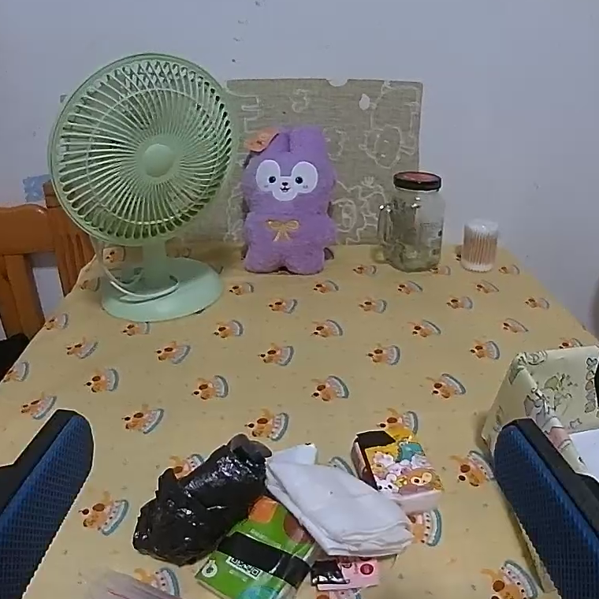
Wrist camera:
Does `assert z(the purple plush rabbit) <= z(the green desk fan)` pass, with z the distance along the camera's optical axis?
No
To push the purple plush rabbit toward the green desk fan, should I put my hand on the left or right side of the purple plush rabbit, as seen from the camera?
Right
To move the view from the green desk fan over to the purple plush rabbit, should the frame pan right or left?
Right
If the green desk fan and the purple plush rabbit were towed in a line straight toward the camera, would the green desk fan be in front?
Yes
